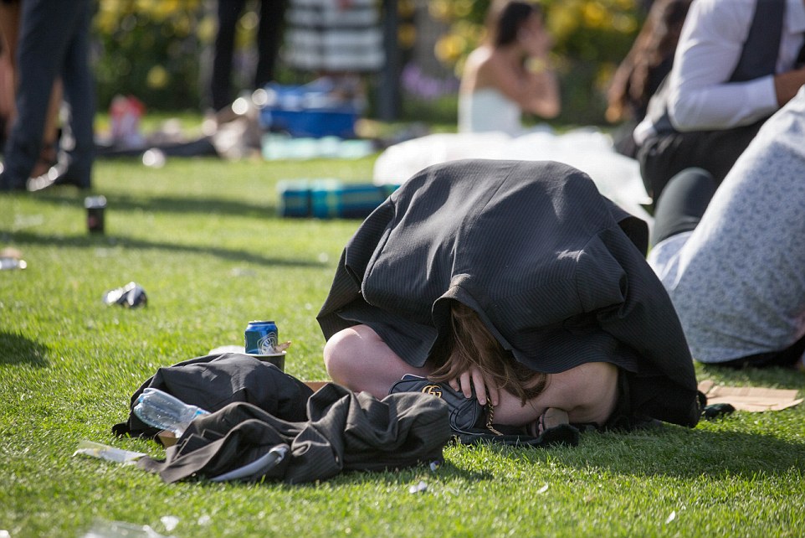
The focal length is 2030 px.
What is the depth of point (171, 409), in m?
5.676
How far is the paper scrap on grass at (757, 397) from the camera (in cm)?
736.7
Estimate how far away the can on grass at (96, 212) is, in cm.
1285.2
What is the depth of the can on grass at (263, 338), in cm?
652.0
